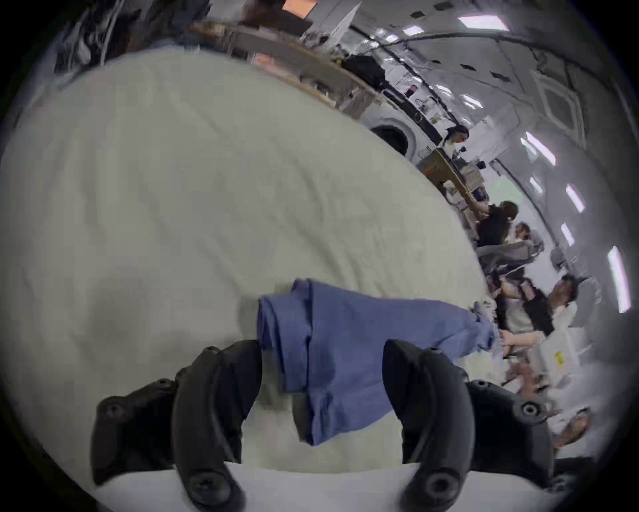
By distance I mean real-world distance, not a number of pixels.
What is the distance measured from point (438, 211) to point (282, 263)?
2.443 ft

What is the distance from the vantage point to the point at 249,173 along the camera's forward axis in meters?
0.172

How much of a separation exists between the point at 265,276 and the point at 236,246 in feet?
0.103

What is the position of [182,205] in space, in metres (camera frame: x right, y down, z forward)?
(-0.106, -0.039, 0.118)

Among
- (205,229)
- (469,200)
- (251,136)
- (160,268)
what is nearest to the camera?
(160,268)

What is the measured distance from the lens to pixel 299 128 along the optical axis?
292 mm

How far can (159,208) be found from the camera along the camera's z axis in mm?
106

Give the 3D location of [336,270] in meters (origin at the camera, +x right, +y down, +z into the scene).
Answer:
(0.017, 0.014, 0.183)

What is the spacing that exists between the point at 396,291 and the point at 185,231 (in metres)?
0.232

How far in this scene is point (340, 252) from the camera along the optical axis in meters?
0.197

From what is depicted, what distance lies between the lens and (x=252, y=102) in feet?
0.840

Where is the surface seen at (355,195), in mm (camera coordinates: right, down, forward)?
(55, -92, 274)

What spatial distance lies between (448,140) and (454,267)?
81.91 inches

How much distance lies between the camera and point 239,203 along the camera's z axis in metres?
0.150

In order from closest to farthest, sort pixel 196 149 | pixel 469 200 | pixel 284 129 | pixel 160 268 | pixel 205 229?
pixel 160 268, pixel 205 229, pixel 196 149, pixel 284 129, pixel 469 200

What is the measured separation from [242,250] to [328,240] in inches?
3.57

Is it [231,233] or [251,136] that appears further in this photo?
[251,136]

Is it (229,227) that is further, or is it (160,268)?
(229,227)

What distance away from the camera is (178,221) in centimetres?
11.2

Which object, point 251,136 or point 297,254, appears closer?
point 297,254

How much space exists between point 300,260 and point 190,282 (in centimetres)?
9.0

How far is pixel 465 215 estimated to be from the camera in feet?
3.926

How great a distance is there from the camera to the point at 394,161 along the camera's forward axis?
0.599m
